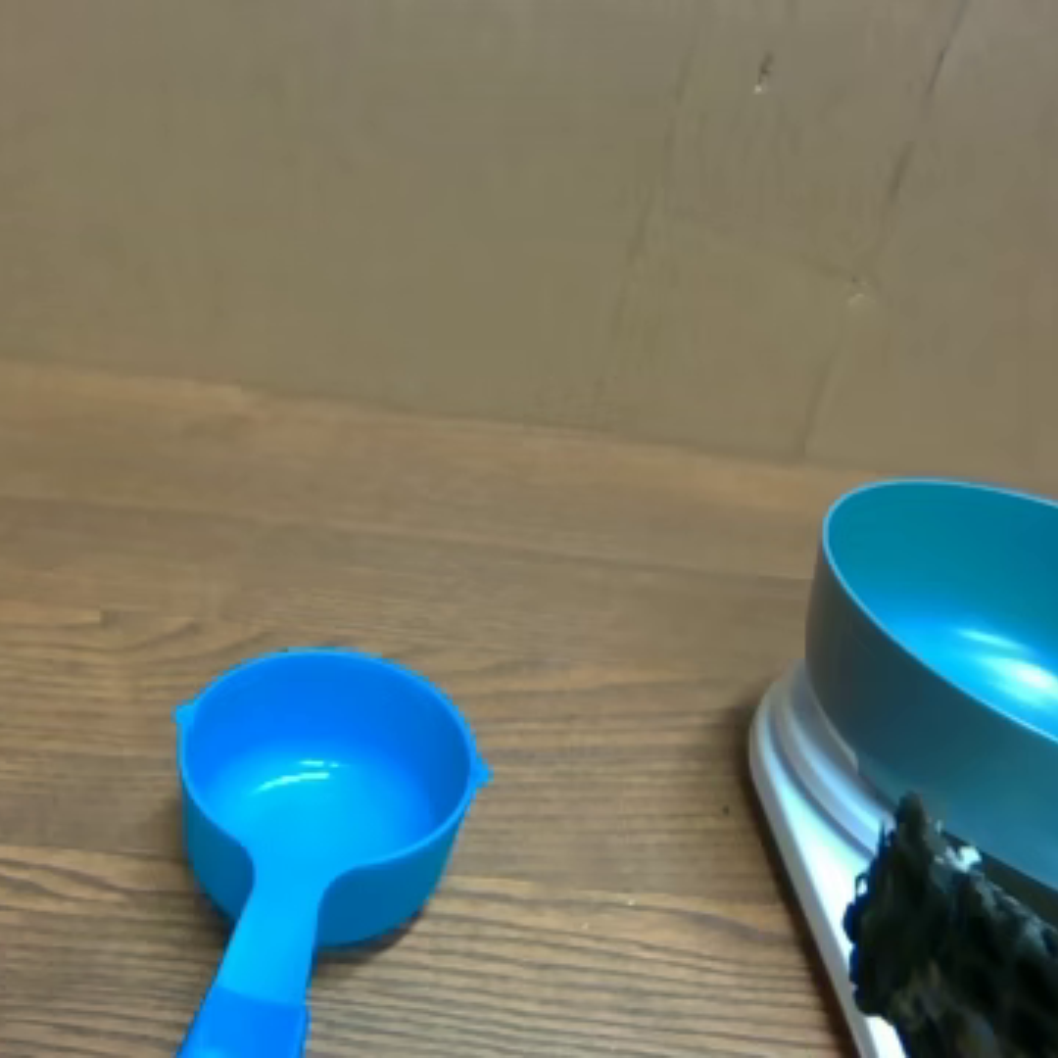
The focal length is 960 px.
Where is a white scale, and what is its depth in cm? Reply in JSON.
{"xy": [824, 809], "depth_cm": 31.7}
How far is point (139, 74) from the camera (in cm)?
52.7
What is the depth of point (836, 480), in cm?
62.0
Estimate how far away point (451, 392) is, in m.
0.626
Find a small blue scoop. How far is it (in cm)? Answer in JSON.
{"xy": [333, 774], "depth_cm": 31.8}
